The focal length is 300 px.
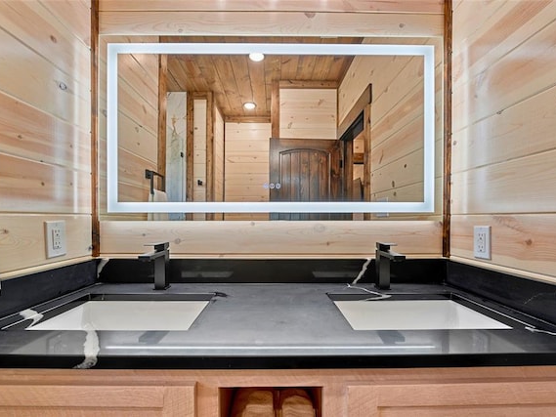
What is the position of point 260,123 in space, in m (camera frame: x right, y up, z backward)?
(-0.08, 0.37, -1.30)

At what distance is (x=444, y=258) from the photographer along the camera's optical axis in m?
1.25

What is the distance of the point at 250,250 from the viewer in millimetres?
1257

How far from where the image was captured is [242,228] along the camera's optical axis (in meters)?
1.26

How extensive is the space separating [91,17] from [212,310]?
4.15 ft

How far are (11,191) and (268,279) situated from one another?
0.89 m

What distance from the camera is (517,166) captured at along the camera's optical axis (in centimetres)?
90

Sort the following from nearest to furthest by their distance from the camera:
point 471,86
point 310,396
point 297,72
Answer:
point 310,396, point 471,86, point 297,72

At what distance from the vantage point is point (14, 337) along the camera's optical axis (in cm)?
68

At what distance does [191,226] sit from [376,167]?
0.85 m

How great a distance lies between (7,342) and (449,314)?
1.29 m

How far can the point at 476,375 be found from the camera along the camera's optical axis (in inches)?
25.2

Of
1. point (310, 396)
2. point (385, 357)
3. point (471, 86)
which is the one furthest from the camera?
point (471, 86)

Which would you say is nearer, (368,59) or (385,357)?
(385,357)

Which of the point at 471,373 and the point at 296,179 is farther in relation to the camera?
the point at 296,179

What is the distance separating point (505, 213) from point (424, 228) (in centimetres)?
35

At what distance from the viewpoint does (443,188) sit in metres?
1.26

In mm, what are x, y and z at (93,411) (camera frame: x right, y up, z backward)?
(-394, -433, -629)

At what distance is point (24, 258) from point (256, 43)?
3.80 feet

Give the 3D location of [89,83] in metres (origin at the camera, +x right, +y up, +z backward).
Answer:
(-0.76, 0.51, -1.19)

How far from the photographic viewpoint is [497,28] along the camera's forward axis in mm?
979

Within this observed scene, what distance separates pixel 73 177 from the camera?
43.6 inches

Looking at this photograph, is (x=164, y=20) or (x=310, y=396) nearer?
(x=310, y=396)
